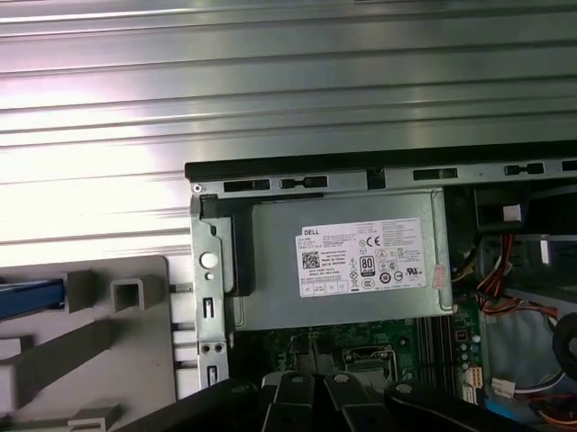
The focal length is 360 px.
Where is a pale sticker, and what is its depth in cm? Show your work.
Position in the image: (363, 256)
Opposite edges: (297, 262), (423, 252)
Size in the image = sqrt((423 - 297)^2 + (262 - 252)^2) = 126 px
Physical size: about 7.7 cm
Depth = focal length * physical size / size in the image = 360 * 7.7 / 126 = 22.0 cm
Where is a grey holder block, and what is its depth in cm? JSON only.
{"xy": [142, 292], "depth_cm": 32.5}
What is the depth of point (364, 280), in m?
0.217
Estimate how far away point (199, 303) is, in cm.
19.9
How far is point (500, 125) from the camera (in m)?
0.383
